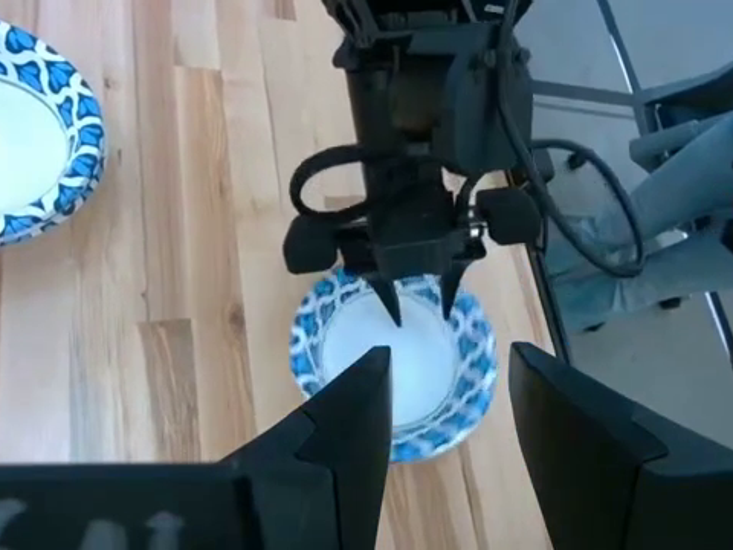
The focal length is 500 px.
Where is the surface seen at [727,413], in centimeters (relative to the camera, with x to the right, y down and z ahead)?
(136.4, 52.2, 174.8)

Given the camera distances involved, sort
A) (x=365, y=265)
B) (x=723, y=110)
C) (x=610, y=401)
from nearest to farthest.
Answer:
(x=610, y=401), (x=365, y=265), (x=723, y=110)

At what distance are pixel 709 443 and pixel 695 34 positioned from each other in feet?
10.954

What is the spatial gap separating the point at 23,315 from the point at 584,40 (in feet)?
8.180

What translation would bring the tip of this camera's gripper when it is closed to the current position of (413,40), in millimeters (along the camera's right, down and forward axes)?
(6, -143, 151)

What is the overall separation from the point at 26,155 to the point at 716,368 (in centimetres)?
220.5

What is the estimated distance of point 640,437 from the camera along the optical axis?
0.061 metres

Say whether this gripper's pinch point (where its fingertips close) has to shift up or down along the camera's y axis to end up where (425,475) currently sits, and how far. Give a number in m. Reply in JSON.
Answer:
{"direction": "down", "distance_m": 0.160}

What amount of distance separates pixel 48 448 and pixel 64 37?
0.370 meters

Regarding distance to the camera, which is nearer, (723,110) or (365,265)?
(365,265)

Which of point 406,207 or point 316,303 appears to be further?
point 316,303

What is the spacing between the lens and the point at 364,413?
7.3 cm

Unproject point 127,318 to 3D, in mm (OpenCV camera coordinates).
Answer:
(-192, 35, 413)

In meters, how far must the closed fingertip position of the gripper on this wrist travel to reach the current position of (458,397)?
0.347

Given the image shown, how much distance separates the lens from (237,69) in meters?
0.530

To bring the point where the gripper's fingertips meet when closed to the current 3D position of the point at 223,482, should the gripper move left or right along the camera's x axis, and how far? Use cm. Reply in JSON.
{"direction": "left", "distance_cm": 2.8}

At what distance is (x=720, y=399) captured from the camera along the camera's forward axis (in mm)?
1761

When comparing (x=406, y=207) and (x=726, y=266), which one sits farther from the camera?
(x=726, y=266)

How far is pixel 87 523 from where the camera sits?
3.8 centimetres

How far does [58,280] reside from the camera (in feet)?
1.337

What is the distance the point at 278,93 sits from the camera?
1.756 ft

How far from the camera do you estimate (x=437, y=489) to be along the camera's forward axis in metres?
0.438

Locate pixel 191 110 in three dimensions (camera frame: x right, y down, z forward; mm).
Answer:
(-169, -160, 497)

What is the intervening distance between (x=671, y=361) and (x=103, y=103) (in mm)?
1939

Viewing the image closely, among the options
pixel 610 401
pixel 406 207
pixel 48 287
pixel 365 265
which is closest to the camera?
pixel 610 401

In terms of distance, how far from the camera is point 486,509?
1.456 feet

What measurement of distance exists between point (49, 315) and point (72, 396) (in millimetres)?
66
